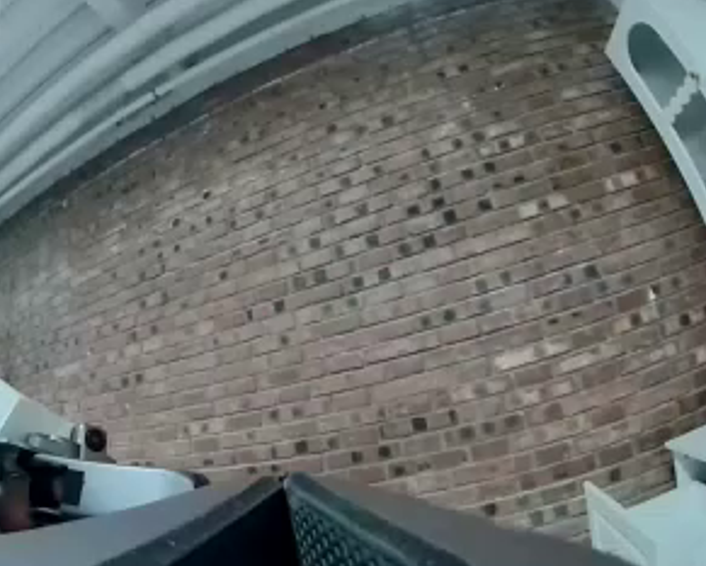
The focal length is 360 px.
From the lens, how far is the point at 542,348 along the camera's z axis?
103.3 cm

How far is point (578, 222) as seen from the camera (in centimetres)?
108.6

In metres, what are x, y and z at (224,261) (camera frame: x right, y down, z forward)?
(-0.467, -0.083, 1.284)

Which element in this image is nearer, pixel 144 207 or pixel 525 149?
pixel 525 149

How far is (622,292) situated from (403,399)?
733 mm

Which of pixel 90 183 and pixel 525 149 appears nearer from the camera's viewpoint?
pixel 525 149

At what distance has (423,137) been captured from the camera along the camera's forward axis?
1.24 meters

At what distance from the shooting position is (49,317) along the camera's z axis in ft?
4.68

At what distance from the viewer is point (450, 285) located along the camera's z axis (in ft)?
3.68

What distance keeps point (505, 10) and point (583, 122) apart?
585mm

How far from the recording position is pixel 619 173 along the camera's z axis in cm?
108.8

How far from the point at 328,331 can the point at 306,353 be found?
0.329ft

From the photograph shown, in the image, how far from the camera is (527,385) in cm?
102.1

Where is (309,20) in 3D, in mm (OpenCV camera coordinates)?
(-140, -1060, 1306)

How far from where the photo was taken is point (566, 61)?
47.13 inches

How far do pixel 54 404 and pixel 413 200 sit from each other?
5.898ft

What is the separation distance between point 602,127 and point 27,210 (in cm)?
281.2

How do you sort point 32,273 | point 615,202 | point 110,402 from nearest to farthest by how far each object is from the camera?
1. point 615,202
2. point 110,402
3. point 32,273

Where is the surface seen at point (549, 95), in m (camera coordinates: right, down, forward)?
(0.707, -0.649, 1.184)

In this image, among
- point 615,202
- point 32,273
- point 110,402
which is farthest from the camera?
point 32,273

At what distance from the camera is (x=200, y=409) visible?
118.3cm

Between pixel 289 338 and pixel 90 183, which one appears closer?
pixel 289 338

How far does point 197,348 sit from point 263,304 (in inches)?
11.89
